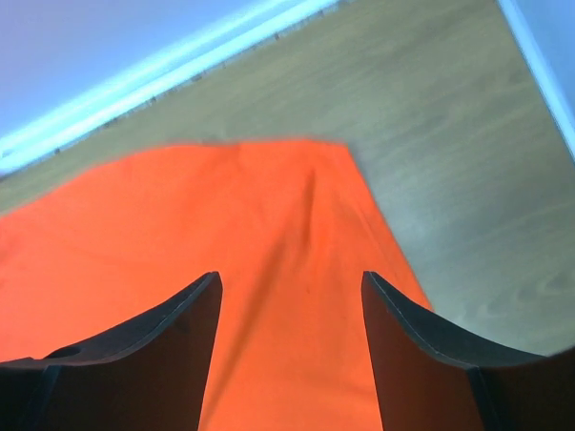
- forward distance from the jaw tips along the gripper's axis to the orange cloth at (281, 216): 147 millimetres
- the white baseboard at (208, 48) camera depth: 353 millimetres
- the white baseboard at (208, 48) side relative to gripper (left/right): left
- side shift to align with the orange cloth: left 14 millimetres
